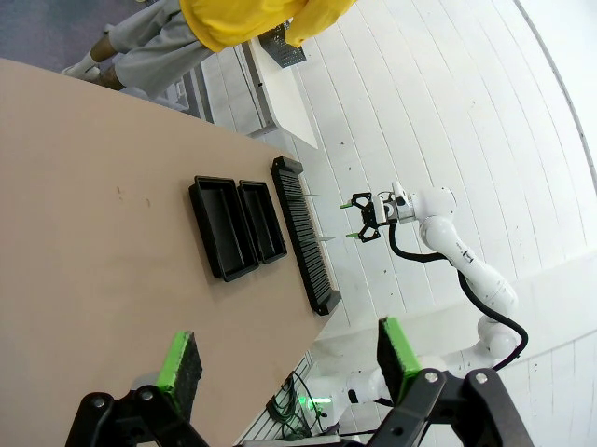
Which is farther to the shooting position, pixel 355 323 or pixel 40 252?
pixel 355 323

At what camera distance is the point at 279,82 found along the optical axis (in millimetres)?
1401

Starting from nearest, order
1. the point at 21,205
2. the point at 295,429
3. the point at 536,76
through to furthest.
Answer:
the point at 21,205 → the point at 295,429 → the point at 536,76

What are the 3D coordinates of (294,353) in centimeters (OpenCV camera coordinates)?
(-0.7, 29.7, 75.9)

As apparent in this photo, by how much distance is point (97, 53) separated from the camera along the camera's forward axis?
3.863ft

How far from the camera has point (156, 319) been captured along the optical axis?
413 millimetres

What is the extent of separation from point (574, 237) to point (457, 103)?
1.14 m

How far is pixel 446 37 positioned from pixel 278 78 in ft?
4.19

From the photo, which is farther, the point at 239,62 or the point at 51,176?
the point at 239,62

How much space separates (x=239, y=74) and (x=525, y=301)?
8.424 feet

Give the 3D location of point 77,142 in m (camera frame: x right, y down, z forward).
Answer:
(-0.281, -0.109, 0.360)

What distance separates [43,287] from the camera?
272 mm

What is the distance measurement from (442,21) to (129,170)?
2249 mm

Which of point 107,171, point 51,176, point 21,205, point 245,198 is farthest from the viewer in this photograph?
point 245,198

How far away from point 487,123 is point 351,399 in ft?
5.77

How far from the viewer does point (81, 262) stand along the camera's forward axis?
1.079 ft

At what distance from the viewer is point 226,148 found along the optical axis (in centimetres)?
74.8

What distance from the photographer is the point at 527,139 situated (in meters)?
1.71

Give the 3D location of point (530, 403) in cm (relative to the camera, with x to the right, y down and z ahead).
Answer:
(156.4, 118.1, 165.4)

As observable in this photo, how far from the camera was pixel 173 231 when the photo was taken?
1.656 feet

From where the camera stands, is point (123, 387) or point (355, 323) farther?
point (355, 323)

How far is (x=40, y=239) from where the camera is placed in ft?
0.93

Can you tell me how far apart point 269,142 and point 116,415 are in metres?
2.27
